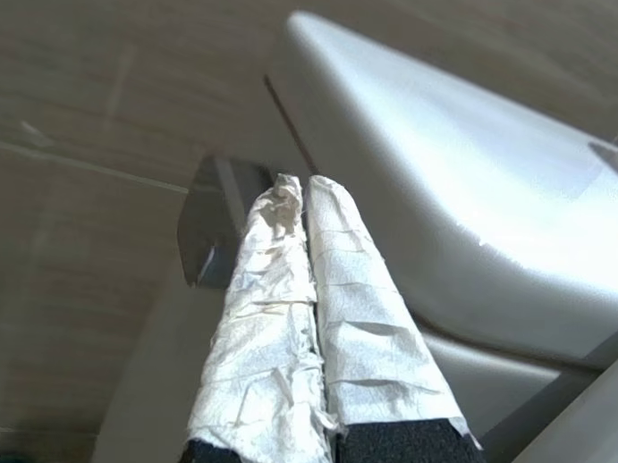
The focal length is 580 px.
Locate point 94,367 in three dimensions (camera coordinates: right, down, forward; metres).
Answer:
(-0.192, 0.122, 0.500)

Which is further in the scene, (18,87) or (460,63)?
(460,63)

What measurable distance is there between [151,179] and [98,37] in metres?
0.107

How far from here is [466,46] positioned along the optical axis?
417mm

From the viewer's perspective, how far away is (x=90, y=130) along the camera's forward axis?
1.190 feet

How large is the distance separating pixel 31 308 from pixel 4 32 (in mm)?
221

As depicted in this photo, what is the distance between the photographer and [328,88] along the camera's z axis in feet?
0.697

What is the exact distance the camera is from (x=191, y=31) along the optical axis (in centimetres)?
34.6

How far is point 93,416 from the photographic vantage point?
21.29 inches

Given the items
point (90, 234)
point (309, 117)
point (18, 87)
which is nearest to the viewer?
point (309, 117)

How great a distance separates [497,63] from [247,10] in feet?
0.633

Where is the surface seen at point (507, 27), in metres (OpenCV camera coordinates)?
(0.136, -0.142, 0.417)

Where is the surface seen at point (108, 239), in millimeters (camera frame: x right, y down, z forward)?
(-150, 6, 421)

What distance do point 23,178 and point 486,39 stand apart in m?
0.331

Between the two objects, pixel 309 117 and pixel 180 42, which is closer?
pixel 309 117

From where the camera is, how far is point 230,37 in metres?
0.357

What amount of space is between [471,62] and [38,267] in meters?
0.349

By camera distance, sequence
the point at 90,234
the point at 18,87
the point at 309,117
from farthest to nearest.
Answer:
the point at 90,234 → the point at 18,87 → the point at 309,117

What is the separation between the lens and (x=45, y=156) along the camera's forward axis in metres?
0.362

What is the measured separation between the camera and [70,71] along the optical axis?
0.334 meters

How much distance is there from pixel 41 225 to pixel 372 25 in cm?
26.5

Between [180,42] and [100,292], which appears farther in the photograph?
[100,292]

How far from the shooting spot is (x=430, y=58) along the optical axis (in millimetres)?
413
